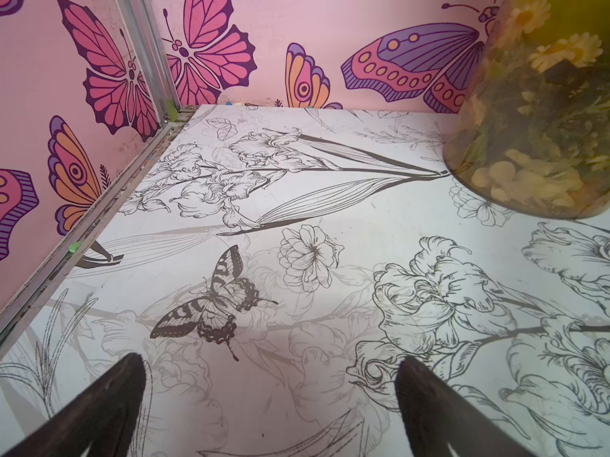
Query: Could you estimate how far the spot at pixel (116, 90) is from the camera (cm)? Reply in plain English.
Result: The z-distance from the camera to the spot at pixel (116, 90) is 32.7 centimetres.
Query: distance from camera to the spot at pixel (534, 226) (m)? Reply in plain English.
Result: The spot at pixel (534, 226) has a depth from the camera of 0.254 metres.
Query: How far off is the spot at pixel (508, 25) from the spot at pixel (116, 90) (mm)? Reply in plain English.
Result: The distance of the spot at pixel (116, 90) from the spot at pixel (508, 25) is about 433 millimetres.
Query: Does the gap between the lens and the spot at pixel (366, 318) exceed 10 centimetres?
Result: yep
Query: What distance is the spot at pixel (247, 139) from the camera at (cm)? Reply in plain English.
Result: Relative to the camera, the spot at pixel (247, 139) sits at a depth of 33.6 centimetres.
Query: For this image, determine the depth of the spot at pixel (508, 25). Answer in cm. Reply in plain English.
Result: Measured from the camera, the spot at pixel (508, 25) is 20.9 centimetres away.
